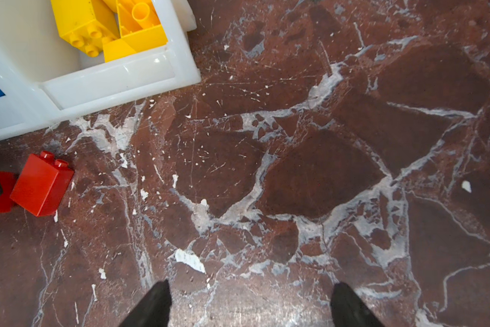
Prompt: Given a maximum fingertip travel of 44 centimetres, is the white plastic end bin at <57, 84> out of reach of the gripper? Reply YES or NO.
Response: NO

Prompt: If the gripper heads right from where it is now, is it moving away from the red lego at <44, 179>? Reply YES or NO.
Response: YES

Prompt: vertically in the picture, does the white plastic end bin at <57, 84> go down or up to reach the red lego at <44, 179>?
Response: down

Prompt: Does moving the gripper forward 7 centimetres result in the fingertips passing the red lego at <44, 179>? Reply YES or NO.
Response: NO

